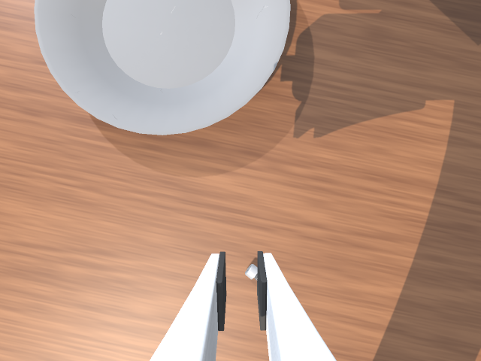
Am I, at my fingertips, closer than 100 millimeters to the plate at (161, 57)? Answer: no
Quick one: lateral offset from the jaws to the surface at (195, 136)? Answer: left: 33 millimeters
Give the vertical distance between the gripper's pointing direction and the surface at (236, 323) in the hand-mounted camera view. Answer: down: 102 millimeters
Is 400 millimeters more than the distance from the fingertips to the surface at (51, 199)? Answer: yes
